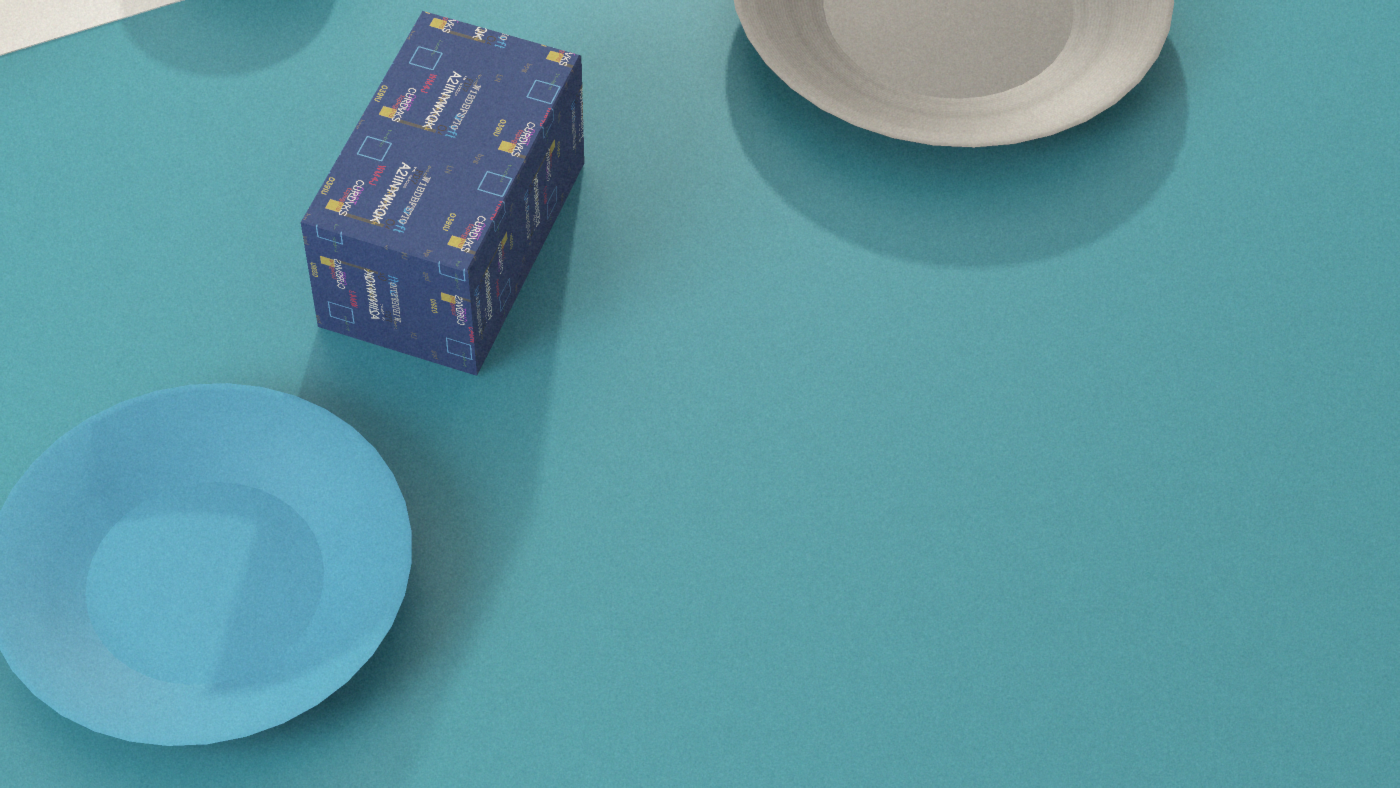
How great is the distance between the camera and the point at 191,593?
107.2cm

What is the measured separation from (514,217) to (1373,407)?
0.375 meters

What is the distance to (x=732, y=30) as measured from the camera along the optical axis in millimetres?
1260

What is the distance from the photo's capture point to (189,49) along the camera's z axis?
1247mm

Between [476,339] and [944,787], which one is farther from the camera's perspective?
[476,339]

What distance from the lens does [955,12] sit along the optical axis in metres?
1.264

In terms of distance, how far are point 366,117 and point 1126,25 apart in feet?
1.196

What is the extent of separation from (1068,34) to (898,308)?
0.596 feet

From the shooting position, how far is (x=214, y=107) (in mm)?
1226

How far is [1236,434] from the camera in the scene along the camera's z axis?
113.1 centimetres

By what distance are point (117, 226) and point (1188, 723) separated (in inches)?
20.19

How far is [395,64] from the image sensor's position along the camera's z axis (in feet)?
3.758

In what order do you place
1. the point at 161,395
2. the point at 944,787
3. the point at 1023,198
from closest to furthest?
the point at 944,787, the point at 161,395, the point at 1023,198

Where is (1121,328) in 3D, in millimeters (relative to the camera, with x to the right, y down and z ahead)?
(184, -29, 1162)

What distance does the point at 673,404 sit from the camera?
113.5 cm

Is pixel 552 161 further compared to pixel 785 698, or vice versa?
pixel 552 161

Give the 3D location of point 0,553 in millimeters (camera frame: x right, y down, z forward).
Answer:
(-278, 63, 1061)
